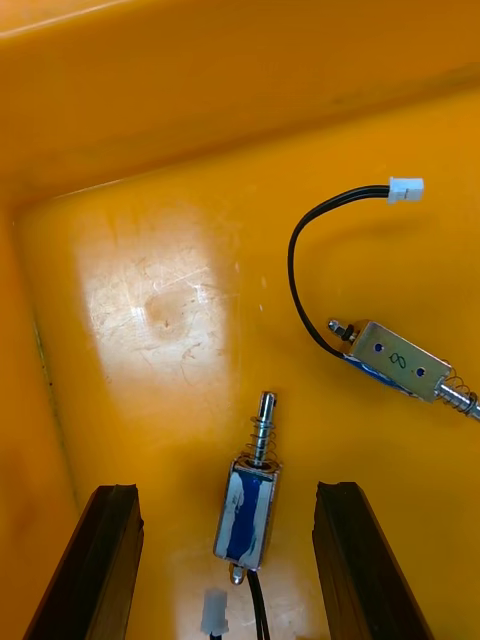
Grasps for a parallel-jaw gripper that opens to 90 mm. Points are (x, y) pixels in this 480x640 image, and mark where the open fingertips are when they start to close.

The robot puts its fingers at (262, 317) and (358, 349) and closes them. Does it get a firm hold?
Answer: No

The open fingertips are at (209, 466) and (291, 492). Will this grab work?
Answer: Yes

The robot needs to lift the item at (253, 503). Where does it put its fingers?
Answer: [[195, 465], [306, 495]]

